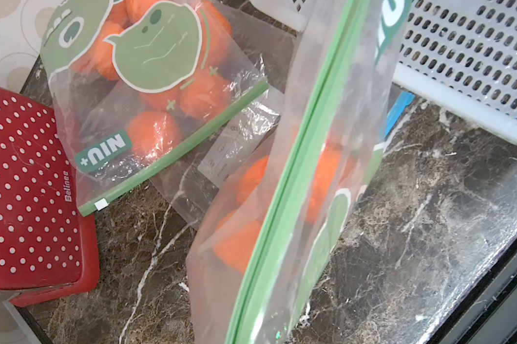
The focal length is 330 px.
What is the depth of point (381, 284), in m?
0.36
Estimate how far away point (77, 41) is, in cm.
41.5
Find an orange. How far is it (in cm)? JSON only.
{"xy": [153, 128], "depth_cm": 38.8}
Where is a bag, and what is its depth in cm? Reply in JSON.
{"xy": [153, 78], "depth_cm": 38.3}
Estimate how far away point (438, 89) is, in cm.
26.3
